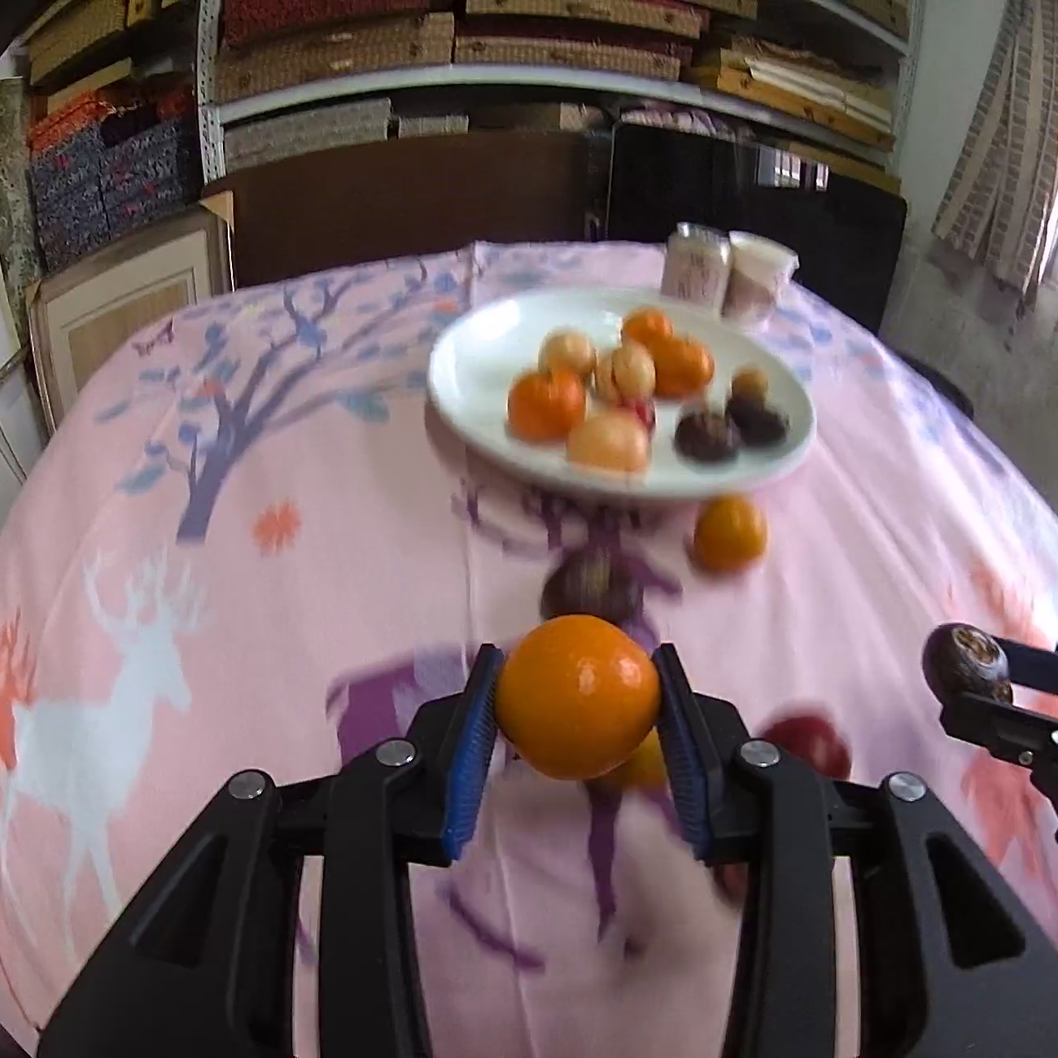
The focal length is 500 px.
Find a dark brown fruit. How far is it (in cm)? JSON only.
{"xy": [706, 439], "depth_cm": 27.5}
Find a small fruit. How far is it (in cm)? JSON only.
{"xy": [575, 706], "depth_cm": 9.4}
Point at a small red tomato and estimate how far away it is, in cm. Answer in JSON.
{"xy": [806, 736], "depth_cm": 15.6}
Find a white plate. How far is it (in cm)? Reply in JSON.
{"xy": [481, 354], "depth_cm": 33.7}
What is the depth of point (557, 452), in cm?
28.2
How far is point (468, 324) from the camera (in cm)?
33.6
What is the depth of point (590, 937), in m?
0.130
